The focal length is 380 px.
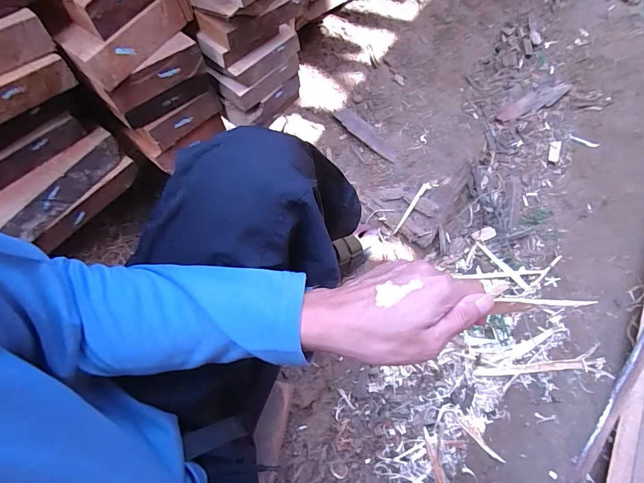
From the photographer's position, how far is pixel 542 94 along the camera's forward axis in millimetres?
1073

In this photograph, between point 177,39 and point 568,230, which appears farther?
point 568,230

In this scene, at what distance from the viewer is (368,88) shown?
38.09 inches

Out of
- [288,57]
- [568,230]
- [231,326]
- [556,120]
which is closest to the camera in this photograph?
[231,326]

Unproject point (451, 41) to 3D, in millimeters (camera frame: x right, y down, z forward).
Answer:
(379, -585, 1092)

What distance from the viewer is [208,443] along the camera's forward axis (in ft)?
1.336

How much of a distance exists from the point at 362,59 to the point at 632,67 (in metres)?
0.801

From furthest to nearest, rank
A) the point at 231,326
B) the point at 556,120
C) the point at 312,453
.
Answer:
the point at 556,120 → the point at 312,453 → the point at 231,326

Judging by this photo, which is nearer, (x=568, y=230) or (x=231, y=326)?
(x=231, y=326)

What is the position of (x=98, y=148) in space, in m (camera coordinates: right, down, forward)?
(-0.293, -0.122, 0.534)

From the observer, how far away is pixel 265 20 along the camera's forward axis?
0.512 metres

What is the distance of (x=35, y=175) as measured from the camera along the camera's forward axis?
1.672ft

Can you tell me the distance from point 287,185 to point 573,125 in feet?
3.529

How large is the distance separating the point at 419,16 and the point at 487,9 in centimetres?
26.2

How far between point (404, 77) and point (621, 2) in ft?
2.803

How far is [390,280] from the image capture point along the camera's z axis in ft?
0.976

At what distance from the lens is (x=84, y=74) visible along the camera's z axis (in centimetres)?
45.4

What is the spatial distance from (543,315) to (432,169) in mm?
409

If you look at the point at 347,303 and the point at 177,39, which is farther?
the point at 177,39

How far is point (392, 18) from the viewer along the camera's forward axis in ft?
3.489

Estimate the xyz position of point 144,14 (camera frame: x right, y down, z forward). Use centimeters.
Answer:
(-19.8, -25.6, 45.1)

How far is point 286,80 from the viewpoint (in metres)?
0.606

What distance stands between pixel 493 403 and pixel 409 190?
0.482 metres
